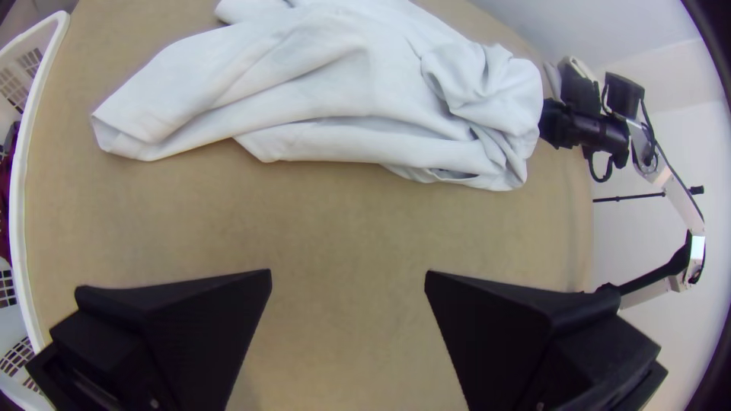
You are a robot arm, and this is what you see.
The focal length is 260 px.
[request] how far is it the spot at column 450, row 168 to the spot at column 495, row 291
Use inches. Answer in JSON.
[reply] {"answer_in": 8}
[request] Give me the depth of the spot at column 525, row 93. Use inches. Answer in JSON.
[reply] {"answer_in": 9}
[request] What's the z-distance of the spot at column 281, row 158 from the camera? Use inches. Answer in JSON.
[reply] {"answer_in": 8}
[request] What depth does the camera see the spot at column 450, row 168 at? Use inches. Answer in JSON.
[reply] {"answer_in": 10}
